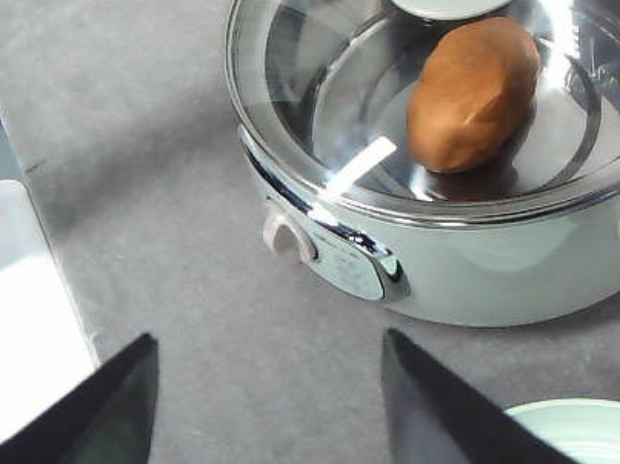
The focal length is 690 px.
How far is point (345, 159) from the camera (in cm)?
42.8
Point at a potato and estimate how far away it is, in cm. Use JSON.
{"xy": [471, 92], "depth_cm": 35.1}
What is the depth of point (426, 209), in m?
0.29
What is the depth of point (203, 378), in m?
0.42
